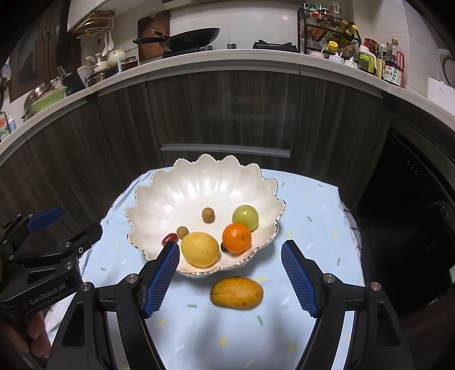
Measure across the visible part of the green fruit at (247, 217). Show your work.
Actual size ≈ 4.8 cm
Opposite edges: (234, 210), (259, 223)
Size in the image = √((259 − 234)² + (223 − 210)²) = 28 px
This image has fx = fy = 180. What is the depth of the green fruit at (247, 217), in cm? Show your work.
Distance from the camera = focal length × actual size / size in the image = 180 × 4.8 / 28 = 30.9 cm
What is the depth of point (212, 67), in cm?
48.9
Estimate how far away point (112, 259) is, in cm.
26.9
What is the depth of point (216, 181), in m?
0.403
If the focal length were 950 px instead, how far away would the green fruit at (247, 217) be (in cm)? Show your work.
Distance from the camera = focal length × actual size / size in the image = 950 × 4.8 / 28 = 162.9 cm
